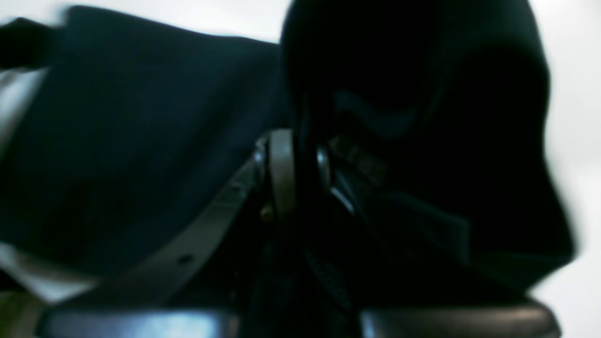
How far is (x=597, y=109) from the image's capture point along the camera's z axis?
19.9 cm

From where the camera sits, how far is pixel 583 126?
199mm

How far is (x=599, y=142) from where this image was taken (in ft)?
0.643

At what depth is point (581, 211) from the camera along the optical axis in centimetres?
18.2

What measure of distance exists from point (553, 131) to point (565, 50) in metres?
0.077

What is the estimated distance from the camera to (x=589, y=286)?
0.170m

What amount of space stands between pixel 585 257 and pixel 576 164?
69 mm

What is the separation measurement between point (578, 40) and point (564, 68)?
4.0 centimetres

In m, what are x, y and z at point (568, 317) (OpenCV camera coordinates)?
(0.177, 0.098, 0.166)

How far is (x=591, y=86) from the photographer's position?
20.4 centimetres

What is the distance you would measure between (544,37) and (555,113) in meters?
0.070

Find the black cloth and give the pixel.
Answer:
(141, 141)

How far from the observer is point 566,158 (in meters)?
0.190

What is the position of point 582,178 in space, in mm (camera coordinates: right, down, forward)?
(211, 7, 190)

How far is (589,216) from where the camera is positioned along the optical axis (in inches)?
7.20
